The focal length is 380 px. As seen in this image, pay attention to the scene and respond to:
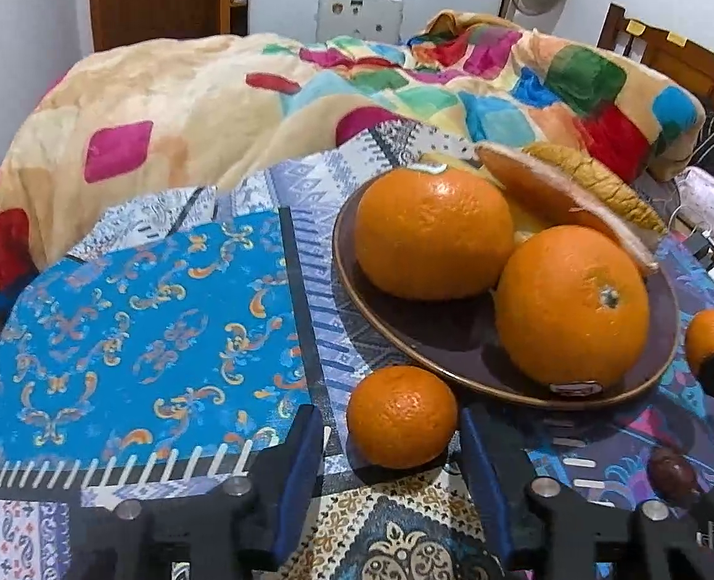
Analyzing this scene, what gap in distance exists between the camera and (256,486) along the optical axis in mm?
77

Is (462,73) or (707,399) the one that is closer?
(707,399)

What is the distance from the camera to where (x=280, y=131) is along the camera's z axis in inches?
14.60

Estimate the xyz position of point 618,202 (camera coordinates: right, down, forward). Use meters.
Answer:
(0.136, -0.050, 0.162)

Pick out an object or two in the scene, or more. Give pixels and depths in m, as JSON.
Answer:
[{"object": "brown plate", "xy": [367, 316], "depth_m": 0.146}, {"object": "small dark red fruit", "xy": [673, 472], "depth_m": 0.101}, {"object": "colourful quilt", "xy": [269, 100], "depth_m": 0.427}]

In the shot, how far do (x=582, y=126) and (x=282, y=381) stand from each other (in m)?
0.619

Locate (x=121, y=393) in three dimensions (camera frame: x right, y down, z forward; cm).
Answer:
(-10.4, 4.2, 13.8)

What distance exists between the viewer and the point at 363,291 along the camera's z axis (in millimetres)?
159

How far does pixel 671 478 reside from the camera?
10.0cm

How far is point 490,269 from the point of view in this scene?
0.435 feet

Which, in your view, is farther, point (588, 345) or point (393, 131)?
point (393, 131)

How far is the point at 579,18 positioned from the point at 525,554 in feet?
6.642

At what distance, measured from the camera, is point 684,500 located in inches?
3.79

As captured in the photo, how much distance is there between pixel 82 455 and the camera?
0.381 feet

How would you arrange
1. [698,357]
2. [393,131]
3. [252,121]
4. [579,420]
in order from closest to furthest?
[698,357]
[579,420]
[393,131]
[252,121]

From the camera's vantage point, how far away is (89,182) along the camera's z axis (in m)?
0.351

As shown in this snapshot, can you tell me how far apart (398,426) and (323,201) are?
26.3 cm

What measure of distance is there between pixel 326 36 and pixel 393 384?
165.5cm
